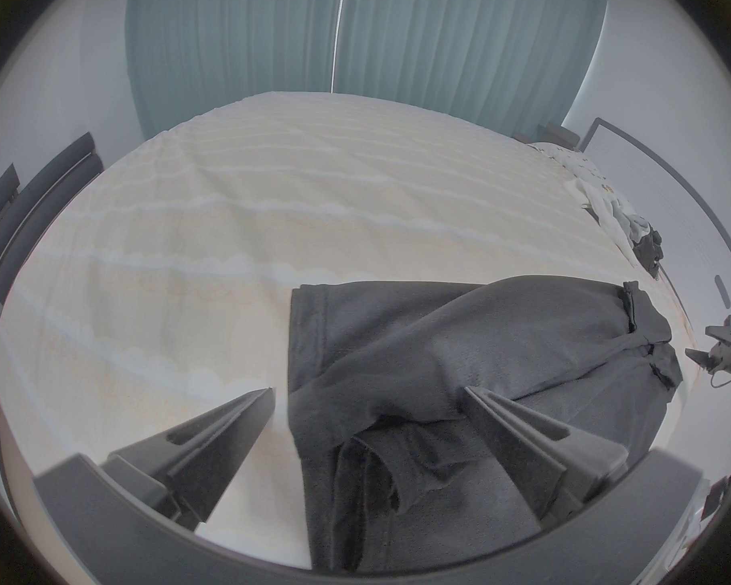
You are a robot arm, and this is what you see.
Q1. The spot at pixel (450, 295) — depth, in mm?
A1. 130 mm.

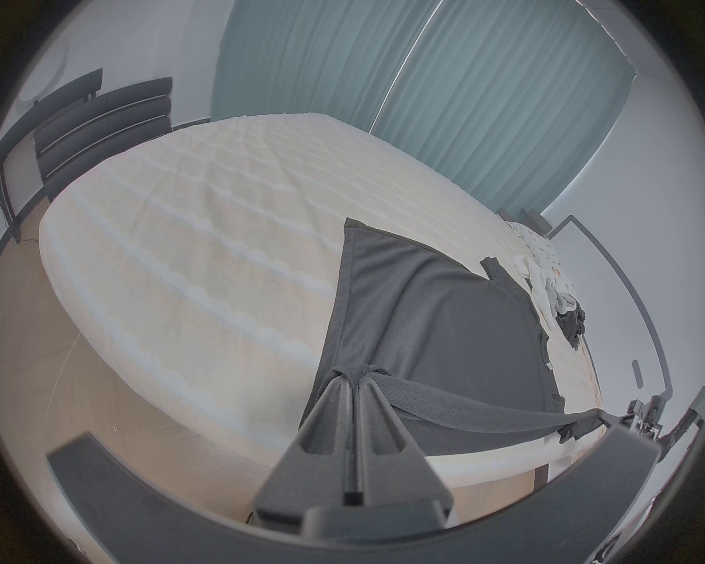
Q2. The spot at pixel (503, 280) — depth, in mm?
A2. 444 mm.

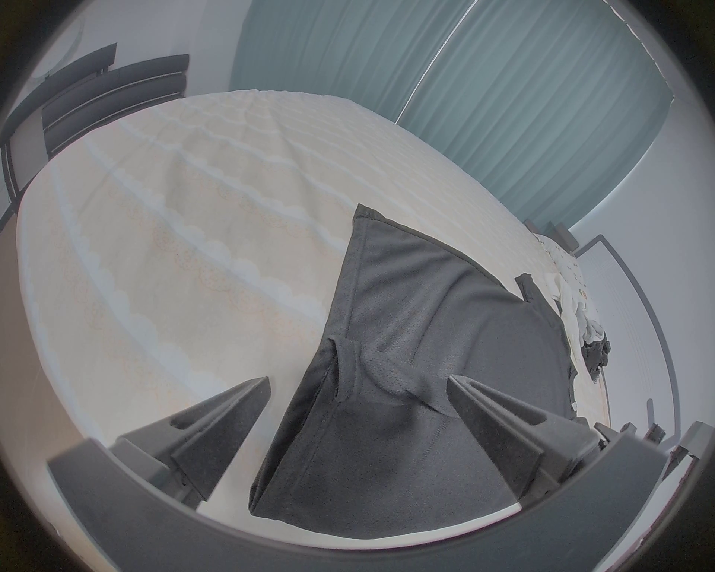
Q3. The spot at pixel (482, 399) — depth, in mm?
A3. 65 mm.

